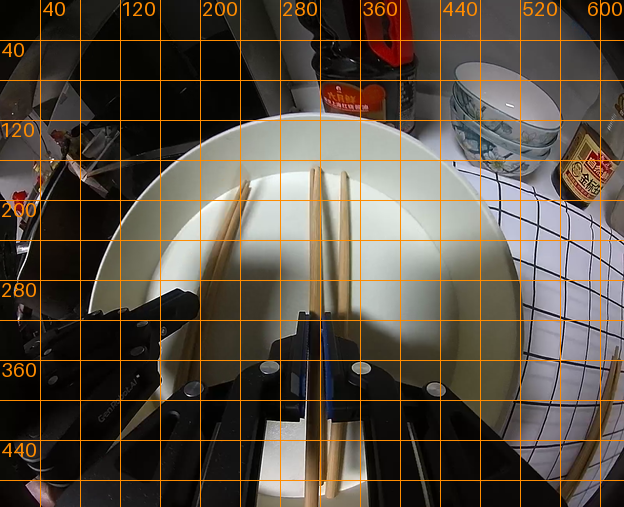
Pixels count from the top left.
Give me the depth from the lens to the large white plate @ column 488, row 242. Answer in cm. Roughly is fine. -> Around 10 centimetres.
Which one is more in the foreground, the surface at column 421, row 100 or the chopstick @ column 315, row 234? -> That's the chopstick @ column 315, row 234.
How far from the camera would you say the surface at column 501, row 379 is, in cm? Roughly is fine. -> Roughly 7 centimetres from the viewpoint.
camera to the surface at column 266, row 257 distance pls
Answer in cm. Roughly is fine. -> About 18 centimetres from the camera.
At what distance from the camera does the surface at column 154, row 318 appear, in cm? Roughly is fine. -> Depth: 11 centimetres.
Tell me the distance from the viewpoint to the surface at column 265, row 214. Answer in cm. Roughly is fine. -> 20 centimetres or so.
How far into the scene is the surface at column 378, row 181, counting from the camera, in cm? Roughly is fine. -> The camera is 17 centimetres from the surface at column 378, row 181.
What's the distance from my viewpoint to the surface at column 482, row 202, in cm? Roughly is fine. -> The surface at column 482, row 202 sits about 10 centimetres away.
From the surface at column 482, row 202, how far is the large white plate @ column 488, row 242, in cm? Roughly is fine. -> Straight line: 2 centimetres.
